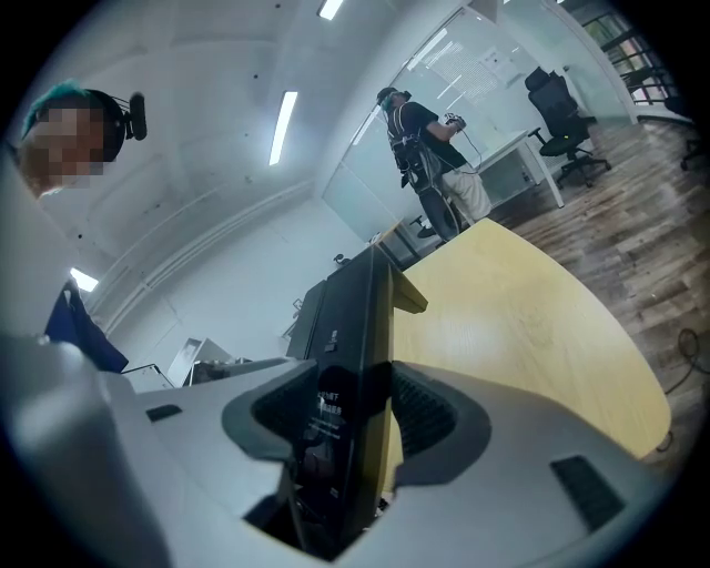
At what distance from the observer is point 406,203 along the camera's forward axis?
275.4 cm

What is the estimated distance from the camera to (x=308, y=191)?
3753 millimetres

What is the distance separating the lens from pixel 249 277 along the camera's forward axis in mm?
2803

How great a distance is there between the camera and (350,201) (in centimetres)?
344.0

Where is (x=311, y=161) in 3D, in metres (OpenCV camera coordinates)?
(-0.963, -2.633, 3.181)

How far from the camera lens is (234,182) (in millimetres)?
2214

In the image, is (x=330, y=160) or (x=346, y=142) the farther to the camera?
(x=330, y=160)

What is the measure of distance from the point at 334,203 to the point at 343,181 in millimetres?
633

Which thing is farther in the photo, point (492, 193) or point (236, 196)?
point (236, 196)

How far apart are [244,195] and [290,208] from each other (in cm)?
106.5

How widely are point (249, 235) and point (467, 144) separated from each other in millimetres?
4028

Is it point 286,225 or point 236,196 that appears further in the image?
point 286,225

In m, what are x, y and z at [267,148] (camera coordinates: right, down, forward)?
(-1.701, -2.597, 2.554)

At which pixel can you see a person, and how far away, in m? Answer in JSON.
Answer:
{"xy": [427, 139], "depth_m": 0.856}

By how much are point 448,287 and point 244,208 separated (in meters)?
3.881

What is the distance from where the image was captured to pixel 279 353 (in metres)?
2.633

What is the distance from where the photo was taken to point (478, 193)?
3.051ft

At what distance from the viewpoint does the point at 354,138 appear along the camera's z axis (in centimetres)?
245.6
